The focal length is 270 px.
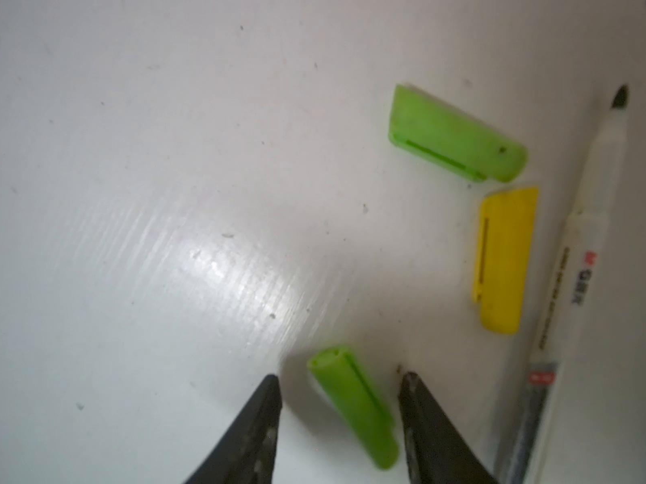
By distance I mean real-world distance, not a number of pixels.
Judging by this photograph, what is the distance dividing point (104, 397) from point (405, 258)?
0.124 m

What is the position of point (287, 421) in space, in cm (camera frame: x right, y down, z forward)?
(-1.3, 6.3, 10.5)

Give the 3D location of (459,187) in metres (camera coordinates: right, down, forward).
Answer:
(0.044, -0.017, 0.085)

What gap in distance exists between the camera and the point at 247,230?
0.095m

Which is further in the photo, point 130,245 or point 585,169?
point 130,245

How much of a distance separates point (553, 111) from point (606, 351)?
0.249 ft

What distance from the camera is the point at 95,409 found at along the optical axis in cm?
11.3

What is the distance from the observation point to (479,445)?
0.313 feet

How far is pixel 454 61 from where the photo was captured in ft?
0.262

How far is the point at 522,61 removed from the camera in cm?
7.7

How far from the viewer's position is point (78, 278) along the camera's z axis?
0.106 metres

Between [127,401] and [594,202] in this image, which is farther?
[127,401]

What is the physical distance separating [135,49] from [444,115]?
10.0cm

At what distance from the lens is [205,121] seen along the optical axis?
91mm

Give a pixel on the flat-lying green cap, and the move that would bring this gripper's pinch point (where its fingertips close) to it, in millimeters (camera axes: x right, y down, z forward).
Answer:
(353,406), offset (5, 5, -1)

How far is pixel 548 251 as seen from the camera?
8.4 cm

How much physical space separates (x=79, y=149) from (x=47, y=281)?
0.048 meters
